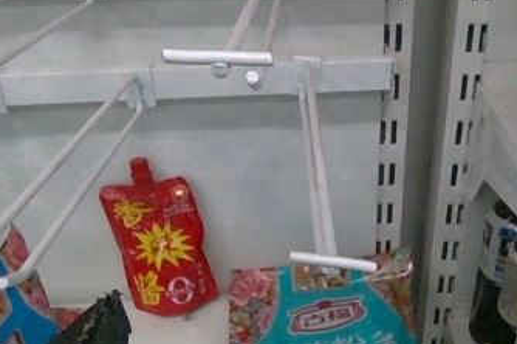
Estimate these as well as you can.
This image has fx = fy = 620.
<question>Which way should someone move the red pouch at pixel (152, 217) so it appears centred left-to-right in the photo, with the camera unchanged?</question>
<answer>right</answer>
<question>is a 1.8 inches opening between the fingers too small for the red pouch at pixel (152, 217)? Yes or no?</question>
<answer>Yes</answer>
